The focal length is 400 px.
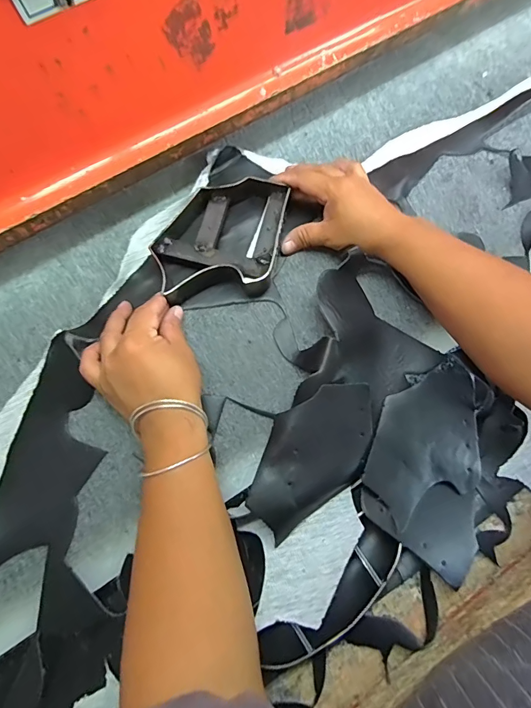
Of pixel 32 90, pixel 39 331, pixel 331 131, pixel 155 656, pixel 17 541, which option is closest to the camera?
pixel 155 656

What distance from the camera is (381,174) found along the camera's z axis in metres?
0.448

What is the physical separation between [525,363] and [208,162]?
380mm

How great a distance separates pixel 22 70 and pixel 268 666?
0.480 meters

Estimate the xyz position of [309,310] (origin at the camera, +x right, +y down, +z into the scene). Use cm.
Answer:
(4.7, -4.6, 41.6)

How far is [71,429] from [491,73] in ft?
2.106

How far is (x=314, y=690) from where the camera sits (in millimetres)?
349

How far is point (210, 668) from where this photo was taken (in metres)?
0.262

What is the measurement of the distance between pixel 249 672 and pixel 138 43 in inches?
18.44

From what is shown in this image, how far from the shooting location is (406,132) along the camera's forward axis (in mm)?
467

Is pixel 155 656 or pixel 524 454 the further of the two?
pixel 524 454

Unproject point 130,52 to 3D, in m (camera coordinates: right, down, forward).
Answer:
(-0.108, -0.241, 0.315)

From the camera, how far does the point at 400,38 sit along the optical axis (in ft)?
1.420

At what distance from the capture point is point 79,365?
372 millimetres

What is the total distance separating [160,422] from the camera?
1.104 feet

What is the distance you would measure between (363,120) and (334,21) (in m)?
0.110

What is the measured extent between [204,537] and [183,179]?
0.368m

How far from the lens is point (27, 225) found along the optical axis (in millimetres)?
377

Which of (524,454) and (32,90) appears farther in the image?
(524,454)

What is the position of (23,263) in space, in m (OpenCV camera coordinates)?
(-0.252, -0.096, 0.431)

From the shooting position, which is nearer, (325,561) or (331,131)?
(325,561)

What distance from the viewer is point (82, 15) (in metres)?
0.275

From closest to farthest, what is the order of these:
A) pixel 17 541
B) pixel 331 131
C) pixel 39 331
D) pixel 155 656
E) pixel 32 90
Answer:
pixel 155 656 < pixel 32 90 < pixel 17 541 < pixel 39 331 < pixel 331 131
